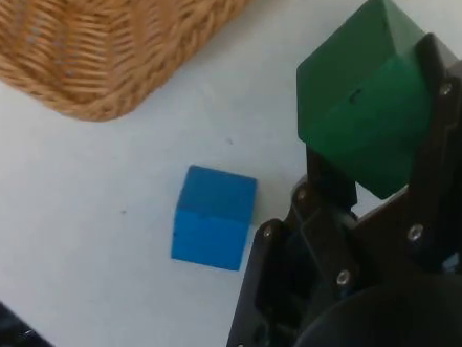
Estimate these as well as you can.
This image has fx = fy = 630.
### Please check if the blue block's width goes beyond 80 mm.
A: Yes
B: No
B: No

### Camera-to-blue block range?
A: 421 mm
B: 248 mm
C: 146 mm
A: 421 mm

